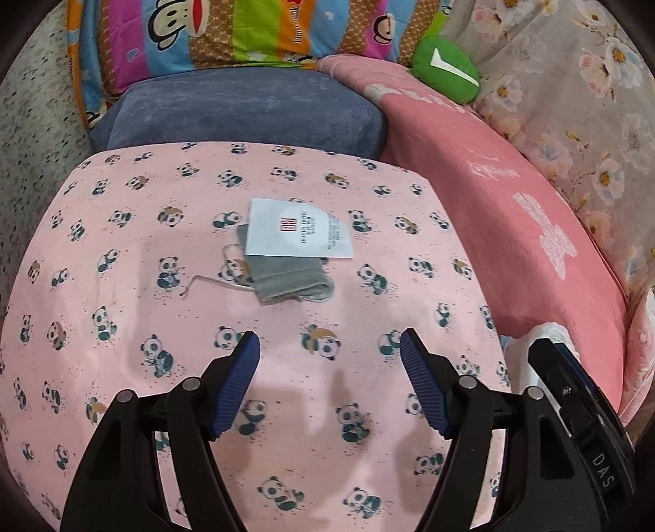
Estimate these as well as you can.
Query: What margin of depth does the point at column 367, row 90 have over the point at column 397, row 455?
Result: 45.0 cm.
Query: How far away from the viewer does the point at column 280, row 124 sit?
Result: 49.7 cm.
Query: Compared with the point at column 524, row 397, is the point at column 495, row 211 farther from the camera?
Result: Yes.
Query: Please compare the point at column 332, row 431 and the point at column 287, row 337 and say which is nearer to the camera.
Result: The point at column 332, row 431.
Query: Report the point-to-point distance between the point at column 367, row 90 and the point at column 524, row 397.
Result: 80.9 cm.
